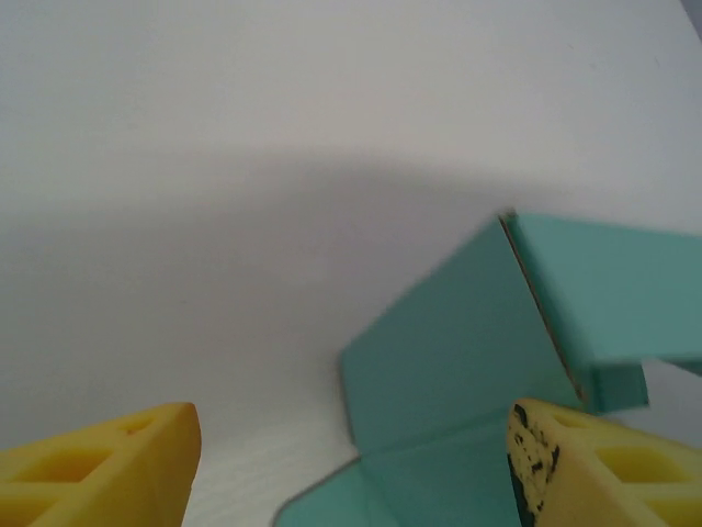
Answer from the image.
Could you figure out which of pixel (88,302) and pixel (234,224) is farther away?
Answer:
pixel (234,224)
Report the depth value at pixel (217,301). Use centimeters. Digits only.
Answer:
16.2
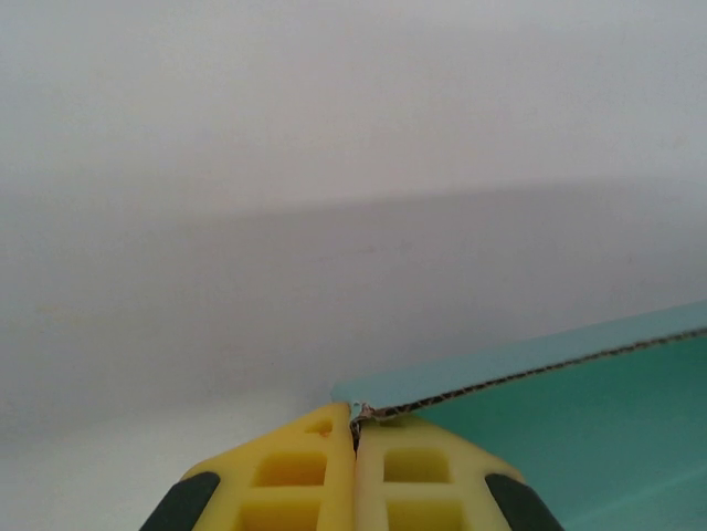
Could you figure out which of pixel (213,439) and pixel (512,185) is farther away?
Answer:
pixel (512,185)
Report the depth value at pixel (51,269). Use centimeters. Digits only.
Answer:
15.7
